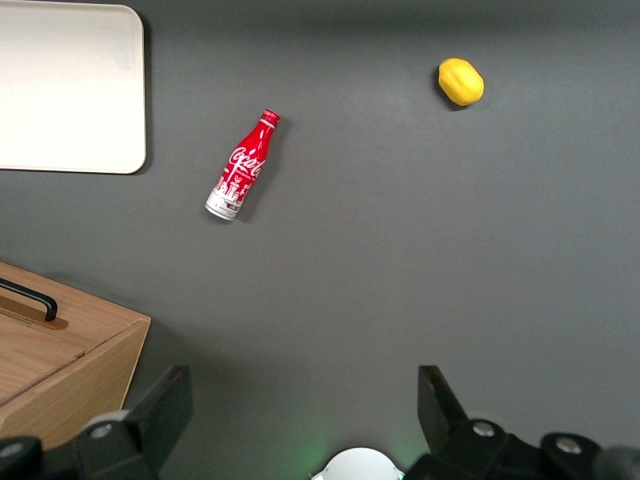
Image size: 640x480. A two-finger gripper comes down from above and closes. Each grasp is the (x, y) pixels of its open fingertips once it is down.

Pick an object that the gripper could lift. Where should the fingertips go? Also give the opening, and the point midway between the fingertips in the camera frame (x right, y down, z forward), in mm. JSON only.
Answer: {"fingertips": [[438, 101], [477, 67]], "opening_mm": 83, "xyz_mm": [218, -257, 630]}

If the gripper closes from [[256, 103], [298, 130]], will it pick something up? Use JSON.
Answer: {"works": false, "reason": "off_balance"}

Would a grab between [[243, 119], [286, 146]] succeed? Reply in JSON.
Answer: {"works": false, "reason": "off_balance"}

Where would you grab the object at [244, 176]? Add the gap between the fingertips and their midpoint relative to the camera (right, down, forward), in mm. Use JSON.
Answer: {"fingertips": [[228, 154], [265, 175]], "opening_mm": 71, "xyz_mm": [-130, -126, 644]}

